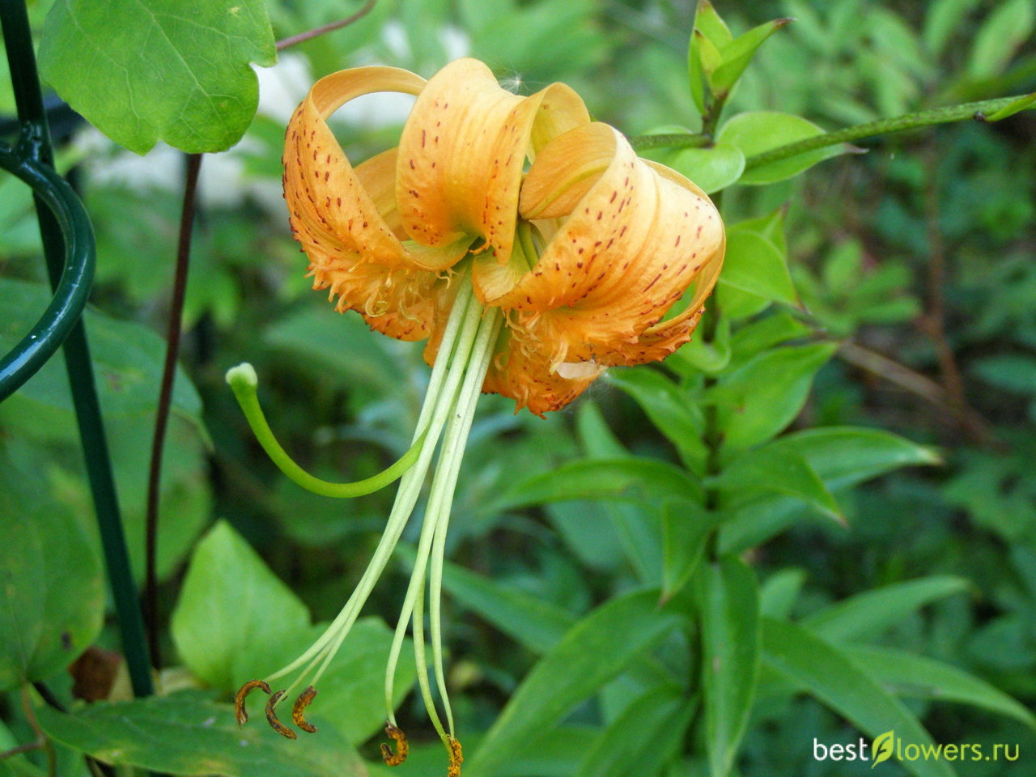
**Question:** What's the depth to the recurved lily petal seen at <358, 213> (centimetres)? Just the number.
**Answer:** 20.4

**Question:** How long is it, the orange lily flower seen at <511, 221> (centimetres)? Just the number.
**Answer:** 7.0

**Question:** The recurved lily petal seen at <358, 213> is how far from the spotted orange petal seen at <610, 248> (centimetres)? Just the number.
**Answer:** 4.1

